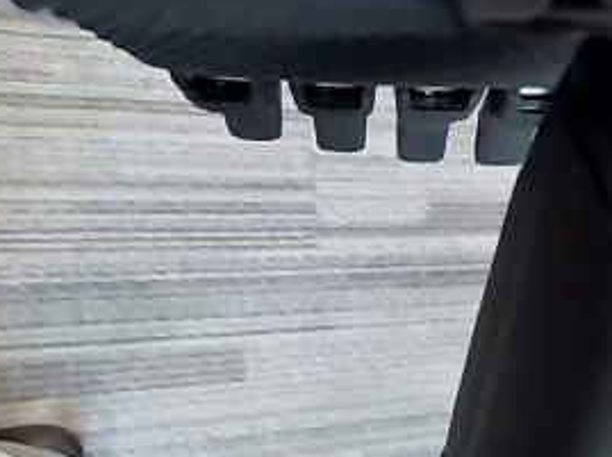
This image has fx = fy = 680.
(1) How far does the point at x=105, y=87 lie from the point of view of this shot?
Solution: 56.6 cm.
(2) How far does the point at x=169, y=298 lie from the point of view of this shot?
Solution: 55.3 cm.
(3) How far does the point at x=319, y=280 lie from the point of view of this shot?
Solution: 58.0 cm.
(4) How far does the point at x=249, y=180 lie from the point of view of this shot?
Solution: 58.0 cm.
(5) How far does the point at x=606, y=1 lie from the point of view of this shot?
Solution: 4.4 cm.
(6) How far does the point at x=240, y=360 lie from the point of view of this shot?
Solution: 55.8 cm.
